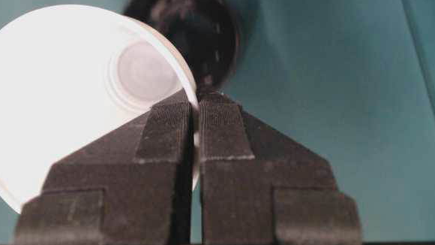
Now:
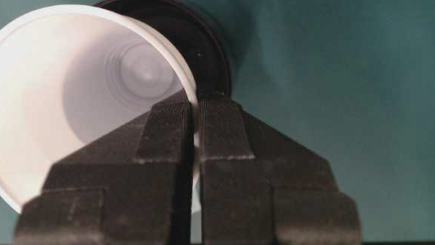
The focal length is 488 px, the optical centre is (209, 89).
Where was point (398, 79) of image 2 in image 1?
[370, 39]
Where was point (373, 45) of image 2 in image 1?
[350, 14]
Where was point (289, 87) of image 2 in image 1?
[288, 49]
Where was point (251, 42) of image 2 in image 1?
[258, 16]
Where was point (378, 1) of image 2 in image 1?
out of view
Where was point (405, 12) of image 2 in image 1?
out of view
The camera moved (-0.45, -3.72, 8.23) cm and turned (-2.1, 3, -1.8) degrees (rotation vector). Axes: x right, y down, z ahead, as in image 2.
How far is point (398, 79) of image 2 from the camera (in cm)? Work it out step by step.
Same point in image 1: (370, 39)
Lens distortion: small
With the camera's turn undone = (370, 39) rotated by (2.1, -3, 1.8) degrees = (344, 26)
Parallax in x = 344 − 398 = -54 px
Pixels from centre = 344 − 209 = 135 px
Depth = (focal length × move right − pixels from centre × move ahead) ÷ parallax = (488 × (-0.45) − 135 × 8.23) ÷ (-54) = (-219.6 − 1111.05) ÷ (-54) = -1330.65 ÷ (-54) = 24.6 cm
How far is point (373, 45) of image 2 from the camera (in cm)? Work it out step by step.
Same point in image 1: (350, 14)
Lens distortion: small
With the camera's turn undone = (350, 14) rotated by (2.1, -3, 1.8) degrees = (326, 1)
Parallax in x = 326 − 373 = -47 px
Pixels from centre = 326 − 209 = 117 px
Depth = (focal length × move right − pixels from centre × move ahead) ÷ parallax = (488 × (-0.45) − 117 × 8.23) ÷ (-47) = (-219.6 − 962.91) ÷ (-47) = -1182.51 ÷ (-47) = 25.2 cm
